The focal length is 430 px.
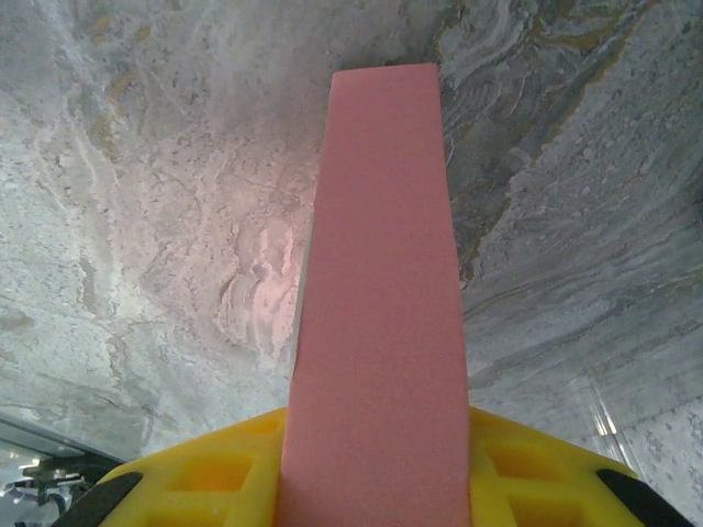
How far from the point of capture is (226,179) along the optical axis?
146 millimetres

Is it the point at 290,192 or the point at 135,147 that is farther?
the point at 290,192

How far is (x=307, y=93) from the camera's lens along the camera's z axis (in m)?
0.123

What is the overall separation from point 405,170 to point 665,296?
0.273 meters

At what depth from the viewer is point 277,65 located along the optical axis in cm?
11.5

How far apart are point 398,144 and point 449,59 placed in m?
0.046

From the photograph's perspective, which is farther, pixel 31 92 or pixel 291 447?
pixel 31 92

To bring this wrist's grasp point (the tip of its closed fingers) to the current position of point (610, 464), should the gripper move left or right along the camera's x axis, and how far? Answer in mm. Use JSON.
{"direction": "right", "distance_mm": 36}

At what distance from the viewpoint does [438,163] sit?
88 millimetres

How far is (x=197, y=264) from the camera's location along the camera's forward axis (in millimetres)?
183

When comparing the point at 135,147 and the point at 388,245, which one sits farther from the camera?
the point at 135,147

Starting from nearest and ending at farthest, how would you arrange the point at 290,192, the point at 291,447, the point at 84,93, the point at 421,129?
the point at 291,447 → the point at 421,129 → the point at 84,93 → the point at 290,192

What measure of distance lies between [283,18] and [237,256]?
102 millimetres

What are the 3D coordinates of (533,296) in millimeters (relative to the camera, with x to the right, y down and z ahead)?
(104, 19, 253)

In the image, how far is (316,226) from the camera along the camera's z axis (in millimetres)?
83

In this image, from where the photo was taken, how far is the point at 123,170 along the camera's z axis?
5.40 inches

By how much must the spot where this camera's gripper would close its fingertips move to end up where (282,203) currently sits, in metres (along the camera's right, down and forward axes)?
(-0.029, -0.057, 0.067)

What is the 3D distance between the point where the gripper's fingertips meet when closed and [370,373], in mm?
29

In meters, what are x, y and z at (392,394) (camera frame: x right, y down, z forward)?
(0.006, 0.020, 0.068)

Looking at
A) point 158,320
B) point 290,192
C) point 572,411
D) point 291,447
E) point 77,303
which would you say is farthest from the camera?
point 572,411

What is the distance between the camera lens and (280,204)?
16.0cm

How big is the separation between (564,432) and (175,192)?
0.702 metres

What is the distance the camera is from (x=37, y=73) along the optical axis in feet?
0.355

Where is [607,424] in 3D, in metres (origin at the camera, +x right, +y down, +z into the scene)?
(0.386, 0.247, 0.656)

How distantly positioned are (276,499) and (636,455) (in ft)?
3.019

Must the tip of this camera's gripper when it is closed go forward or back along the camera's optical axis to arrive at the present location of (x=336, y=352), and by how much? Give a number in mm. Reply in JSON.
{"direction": "back", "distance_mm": 22}
